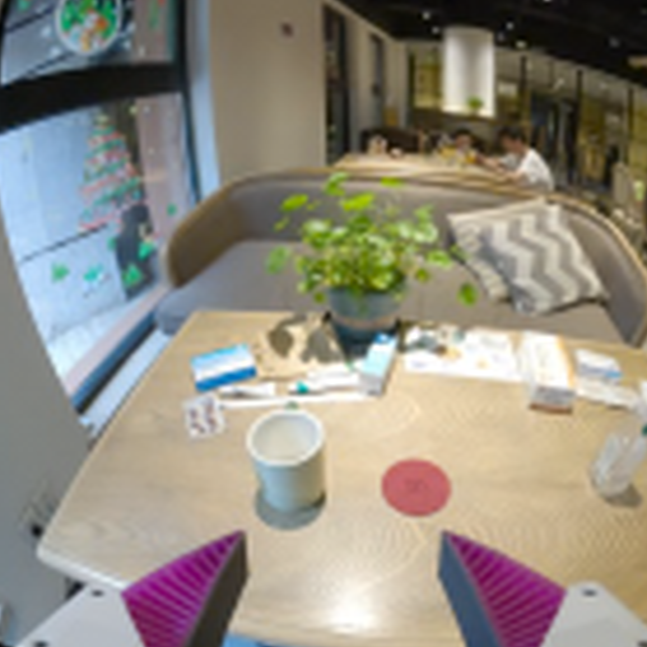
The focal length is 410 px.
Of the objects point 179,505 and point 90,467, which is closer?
point 179,505

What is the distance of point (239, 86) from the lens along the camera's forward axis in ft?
6.242

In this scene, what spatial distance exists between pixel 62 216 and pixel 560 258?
5.671 ft

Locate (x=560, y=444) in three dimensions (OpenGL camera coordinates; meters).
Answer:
(0.356, -0.170, -0.516)

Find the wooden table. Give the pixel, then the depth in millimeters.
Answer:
[360,560], 393 millimeters

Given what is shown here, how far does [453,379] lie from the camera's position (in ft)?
2.167

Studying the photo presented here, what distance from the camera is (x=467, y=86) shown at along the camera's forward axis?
168.22 inches

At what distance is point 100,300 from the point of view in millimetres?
1362

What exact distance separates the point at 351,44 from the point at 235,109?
9.828ft

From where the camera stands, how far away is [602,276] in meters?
1.310

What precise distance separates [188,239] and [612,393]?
4.687ft

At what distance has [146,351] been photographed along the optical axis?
1.610 m

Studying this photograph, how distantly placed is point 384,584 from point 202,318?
68.3 cm

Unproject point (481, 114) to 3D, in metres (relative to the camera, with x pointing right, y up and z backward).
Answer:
(1.897, 2.708, -4.330)

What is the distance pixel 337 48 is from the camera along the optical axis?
3.682 metres

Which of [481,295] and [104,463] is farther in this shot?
[481,295]

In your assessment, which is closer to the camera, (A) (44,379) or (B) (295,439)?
(B) (295,439)

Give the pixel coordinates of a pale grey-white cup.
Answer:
[286,458]

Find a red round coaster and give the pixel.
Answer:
(416, 481)

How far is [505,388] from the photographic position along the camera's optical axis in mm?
632

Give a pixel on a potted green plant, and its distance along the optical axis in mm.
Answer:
(365, 258), 651 mm
